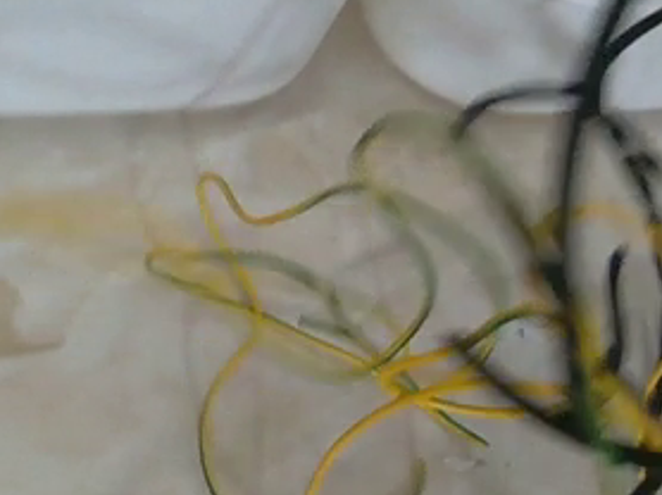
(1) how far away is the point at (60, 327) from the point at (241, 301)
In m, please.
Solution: Approximately 0.048 m.
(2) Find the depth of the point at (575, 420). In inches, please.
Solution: Depth: 10.2 in.
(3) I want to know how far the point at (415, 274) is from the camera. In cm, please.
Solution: Roughly 27.1 cm.
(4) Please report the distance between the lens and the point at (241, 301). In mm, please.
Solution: Looks like 246 mm.
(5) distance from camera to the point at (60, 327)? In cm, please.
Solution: It's roughly 22.3 cm from the lens.
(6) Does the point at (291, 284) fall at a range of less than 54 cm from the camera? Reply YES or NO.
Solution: YES
